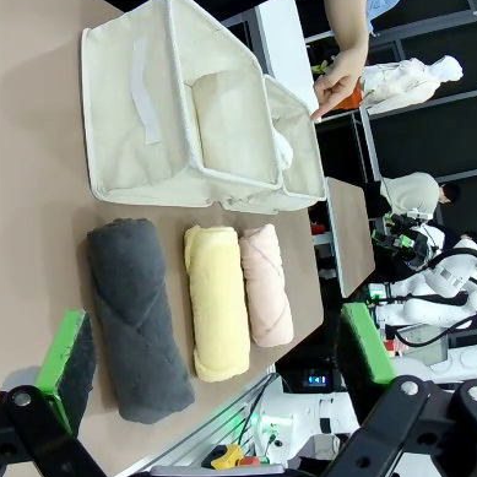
Prompt: I'm about to grab the towels seen at (139,316). How wide is it, in mm?
Response: 77

Prompt: Can you tell how far the towels seen at (139,316) is from the camera, in mm?
Response: 420

